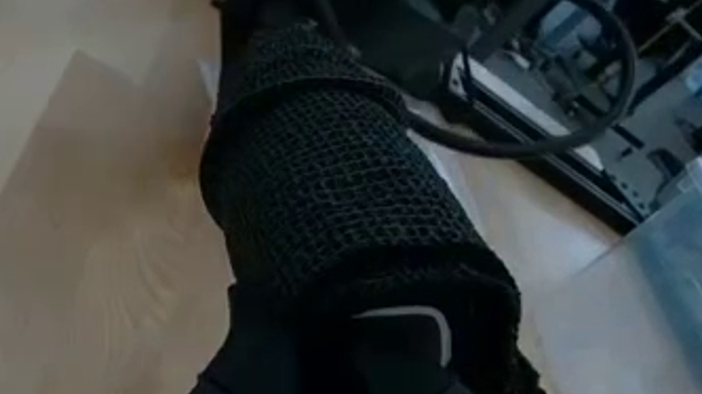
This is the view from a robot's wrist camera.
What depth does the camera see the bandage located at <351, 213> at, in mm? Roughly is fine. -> 102
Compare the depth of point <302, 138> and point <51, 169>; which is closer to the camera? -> point <302, 138>
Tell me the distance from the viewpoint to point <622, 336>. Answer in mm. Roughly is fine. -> 456
